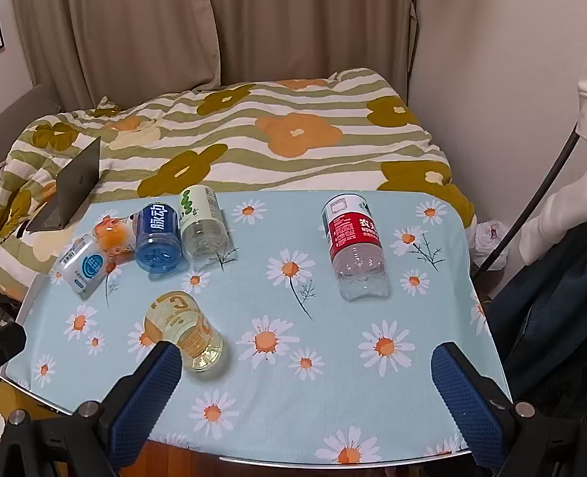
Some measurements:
**distance camera point (337, 116)
Answer in inches.**
40.7

**Looking at this photo, what's the depth of point (146, 43) in inches?**
46.0

**What's the depth to point (144, 421) in inches?**
2.9

**I'd like the distance from the camera to point (313, 447). Answer in inches.**
9.3

**Camera-to-point (246, 168) range in inches?**
32.0

**Which is nearer to the camera, would you say: point (134, 381) or point (87, 239)?**
point (134, 381)

